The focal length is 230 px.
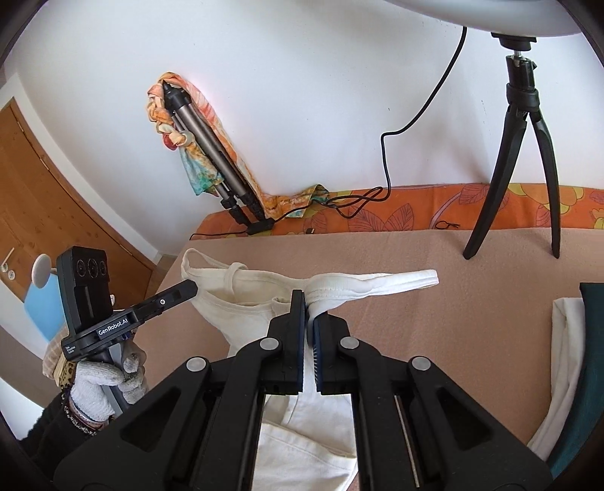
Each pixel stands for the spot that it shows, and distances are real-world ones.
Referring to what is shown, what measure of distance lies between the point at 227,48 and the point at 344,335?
1.156 feet

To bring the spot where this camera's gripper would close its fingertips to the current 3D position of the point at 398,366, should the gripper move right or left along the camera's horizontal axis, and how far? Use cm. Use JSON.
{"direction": "right", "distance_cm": 3.2}

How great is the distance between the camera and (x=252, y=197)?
410 millimetres

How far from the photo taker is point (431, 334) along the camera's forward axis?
0.610ft

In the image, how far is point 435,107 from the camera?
0.212 m

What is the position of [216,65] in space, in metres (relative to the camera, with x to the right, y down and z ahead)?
(-0.128, -0.254, 0.255)

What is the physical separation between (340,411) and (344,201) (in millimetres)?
300

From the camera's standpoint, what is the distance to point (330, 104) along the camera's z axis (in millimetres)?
267

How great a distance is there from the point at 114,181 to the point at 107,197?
18.81 inches

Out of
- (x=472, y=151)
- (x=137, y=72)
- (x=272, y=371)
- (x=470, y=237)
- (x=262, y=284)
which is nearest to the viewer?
(x=272, y=371)

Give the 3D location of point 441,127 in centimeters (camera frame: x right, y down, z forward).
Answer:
(17.2, -13.9, 23.0)

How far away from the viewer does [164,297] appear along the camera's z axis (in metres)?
0.190

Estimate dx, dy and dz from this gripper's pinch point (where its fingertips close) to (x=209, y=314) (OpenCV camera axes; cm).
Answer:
(-8.5, 3.1, 5.8)

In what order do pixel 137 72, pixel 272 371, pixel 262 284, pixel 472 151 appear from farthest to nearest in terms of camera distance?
pixel 137 72
pixel 472 151
pixel 262 284
pixel 272 371

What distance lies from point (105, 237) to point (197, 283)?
1669mm

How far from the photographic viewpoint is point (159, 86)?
260 mm

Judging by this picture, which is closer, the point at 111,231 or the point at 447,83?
the point at 447,83

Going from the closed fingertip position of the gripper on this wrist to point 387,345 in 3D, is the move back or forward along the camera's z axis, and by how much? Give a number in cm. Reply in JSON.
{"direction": "forward", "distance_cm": 7.3}

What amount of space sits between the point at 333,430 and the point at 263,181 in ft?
1.384

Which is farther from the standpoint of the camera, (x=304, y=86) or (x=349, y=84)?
(x=304, y=86)

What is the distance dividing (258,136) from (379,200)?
22.1cm

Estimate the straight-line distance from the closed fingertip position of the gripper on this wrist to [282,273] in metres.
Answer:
0.211

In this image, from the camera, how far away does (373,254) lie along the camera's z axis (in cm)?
28.0

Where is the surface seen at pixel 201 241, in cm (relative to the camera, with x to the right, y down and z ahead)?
(-26.5, 0.8, 56.2)

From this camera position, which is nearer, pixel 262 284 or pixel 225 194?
pixel 262 284

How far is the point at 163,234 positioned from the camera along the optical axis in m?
1.117

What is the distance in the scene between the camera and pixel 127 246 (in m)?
1.382
